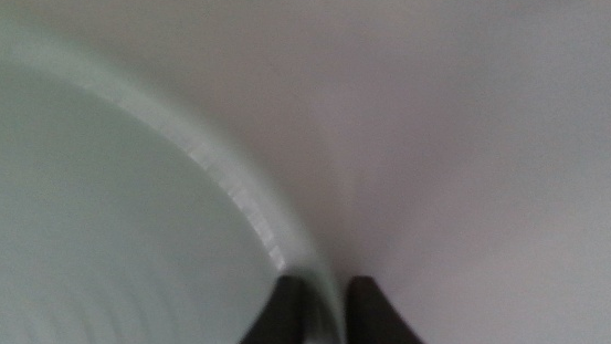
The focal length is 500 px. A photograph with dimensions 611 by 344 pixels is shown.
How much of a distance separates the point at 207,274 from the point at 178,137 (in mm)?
35

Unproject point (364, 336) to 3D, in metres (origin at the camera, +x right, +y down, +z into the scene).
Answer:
(0.011, 0.031, 0.093)

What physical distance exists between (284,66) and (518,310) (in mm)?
84

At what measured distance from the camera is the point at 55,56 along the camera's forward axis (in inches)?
4.24

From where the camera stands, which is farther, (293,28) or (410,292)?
(410,292)

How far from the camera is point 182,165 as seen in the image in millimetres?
114

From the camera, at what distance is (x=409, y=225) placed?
4.65 inches

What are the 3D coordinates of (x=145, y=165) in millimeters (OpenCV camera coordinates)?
(-37, -2, 114)

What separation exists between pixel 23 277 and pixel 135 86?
0.189 feet

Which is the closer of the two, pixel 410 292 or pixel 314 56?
pixel 314 56

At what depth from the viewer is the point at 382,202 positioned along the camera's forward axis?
0.382 ft

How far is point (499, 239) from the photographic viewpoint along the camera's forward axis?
4.73 inches

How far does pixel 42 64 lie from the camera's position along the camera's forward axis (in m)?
0.11

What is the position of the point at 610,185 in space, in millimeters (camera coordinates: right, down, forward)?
(69, 3, 115)

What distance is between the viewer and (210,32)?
103mm

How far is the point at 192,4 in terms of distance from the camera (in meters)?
0.10

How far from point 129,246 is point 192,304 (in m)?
0.02

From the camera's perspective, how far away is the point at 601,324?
129 millimetres

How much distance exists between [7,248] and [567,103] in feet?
0.44

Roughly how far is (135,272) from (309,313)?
0.04 meters
